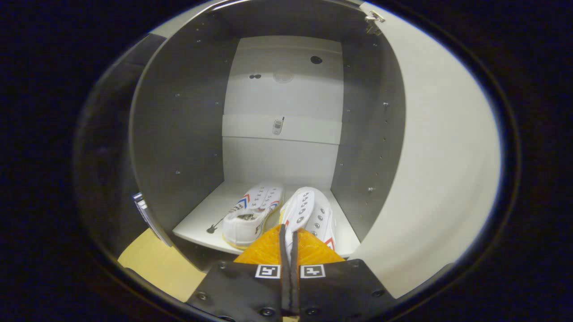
(1) please estimate depth for pixel column 284, row 180
Solution: The camera is 0.440 metres from pixel column 284, row 180.
(2) please estimate depth for the open shoe cabinet at column 178, row 134
Solution: The camera is 0.202 metres from the open shoe cabinet at column 178, row 134.
(3) please estimate depth for pixel column 387, row 189
Solution: The camera is 0.171 metres from pixel column 387, row 189.
(4) please estimate depth for pixel column 351, row 172
Solution: The camera is 0.301 metres from pixel column 351, row 172.
